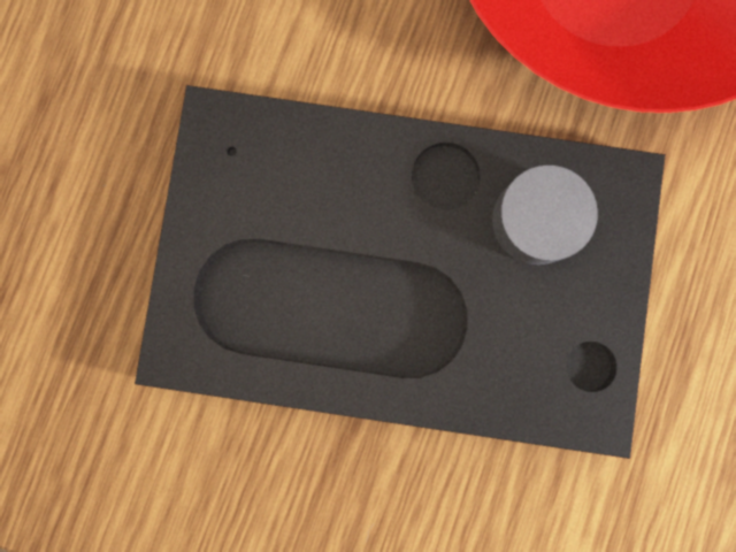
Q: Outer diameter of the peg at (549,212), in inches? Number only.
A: 1.4
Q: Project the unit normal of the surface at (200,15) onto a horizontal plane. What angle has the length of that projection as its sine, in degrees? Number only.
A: 0
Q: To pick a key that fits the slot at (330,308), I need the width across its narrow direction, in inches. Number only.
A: 1.9
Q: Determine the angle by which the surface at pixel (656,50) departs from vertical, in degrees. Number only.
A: 51
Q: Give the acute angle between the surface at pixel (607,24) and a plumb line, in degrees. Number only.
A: 90
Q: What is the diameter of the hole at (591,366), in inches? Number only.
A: 0.8
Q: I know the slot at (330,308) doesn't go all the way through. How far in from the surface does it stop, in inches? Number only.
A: 0.5
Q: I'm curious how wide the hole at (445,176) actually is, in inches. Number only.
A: 1.1
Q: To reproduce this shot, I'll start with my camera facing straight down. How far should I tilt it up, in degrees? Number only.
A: 4
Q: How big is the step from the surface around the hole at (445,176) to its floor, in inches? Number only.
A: 0.2
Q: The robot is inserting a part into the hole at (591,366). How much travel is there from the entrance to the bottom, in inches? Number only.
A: 0.3
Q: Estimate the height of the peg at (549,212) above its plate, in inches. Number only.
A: 0.7
